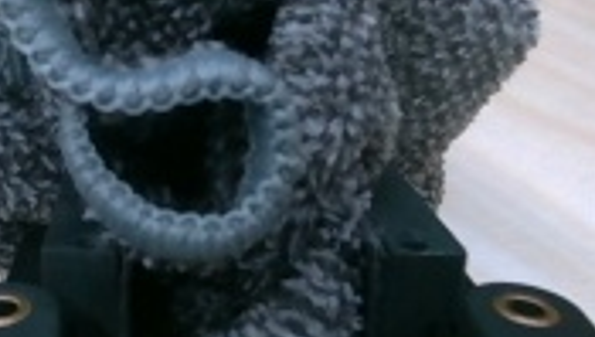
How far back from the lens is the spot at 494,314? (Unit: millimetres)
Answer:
Around 75 mm.
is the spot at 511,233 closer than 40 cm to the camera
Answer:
Yes.
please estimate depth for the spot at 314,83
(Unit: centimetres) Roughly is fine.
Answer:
Around 8 cm.
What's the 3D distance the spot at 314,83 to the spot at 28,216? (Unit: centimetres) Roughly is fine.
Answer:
Around 4 cm.
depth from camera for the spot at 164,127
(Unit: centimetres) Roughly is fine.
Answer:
Around 8 cm.
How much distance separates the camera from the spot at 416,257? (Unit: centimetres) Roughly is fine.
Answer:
Around 8 cm.
